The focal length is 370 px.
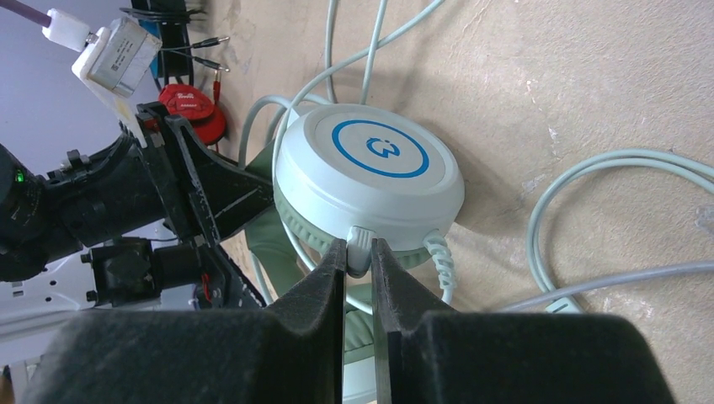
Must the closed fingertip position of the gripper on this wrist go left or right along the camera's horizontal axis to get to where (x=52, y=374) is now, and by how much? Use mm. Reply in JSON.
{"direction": "left", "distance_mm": 25}

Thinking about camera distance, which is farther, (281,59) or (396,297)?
(281,59)

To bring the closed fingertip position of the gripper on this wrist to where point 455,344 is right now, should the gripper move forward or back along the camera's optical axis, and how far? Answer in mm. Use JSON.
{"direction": "back", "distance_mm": 118}

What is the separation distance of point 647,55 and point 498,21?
0.233 feet

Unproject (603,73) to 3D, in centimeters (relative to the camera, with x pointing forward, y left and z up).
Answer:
(15.6, -10.3, 5.8)

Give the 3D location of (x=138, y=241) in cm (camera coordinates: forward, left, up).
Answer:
(49.4, 30.7, -4.5)

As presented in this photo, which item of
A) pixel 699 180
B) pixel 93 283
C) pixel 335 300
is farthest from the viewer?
pixel 93 283

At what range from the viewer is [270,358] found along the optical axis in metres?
0.032

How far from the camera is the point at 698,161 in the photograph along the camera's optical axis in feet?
0.447

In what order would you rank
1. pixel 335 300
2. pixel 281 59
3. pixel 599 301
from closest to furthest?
pixel 335 300
pixel 599 301
pixel 281 59

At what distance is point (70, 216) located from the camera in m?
0.234

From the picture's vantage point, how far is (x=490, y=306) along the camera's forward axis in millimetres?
210

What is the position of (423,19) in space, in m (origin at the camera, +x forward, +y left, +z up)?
(0.223, -0.037, 0.116)

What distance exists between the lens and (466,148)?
0.690ft

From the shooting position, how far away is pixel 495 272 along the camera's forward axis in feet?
0.672

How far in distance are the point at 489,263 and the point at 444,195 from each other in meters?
0.057

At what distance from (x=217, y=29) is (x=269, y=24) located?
0.137m

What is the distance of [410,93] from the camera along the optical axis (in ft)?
0.777

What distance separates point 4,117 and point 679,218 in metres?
0.825

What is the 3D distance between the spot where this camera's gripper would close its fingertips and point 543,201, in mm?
88

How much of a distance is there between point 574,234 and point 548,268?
22mm

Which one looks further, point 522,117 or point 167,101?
point 167,101

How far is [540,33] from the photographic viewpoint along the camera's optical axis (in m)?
0.173

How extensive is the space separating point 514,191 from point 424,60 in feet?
0.324

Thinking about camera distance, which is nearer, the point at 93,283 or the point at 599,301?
the point at 599,301

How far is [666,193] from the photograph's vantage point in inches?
5.69

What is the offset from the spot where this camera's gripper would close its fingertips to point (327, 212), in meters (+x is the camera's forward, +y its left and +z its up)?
(0.011, 0.014, 0.013)
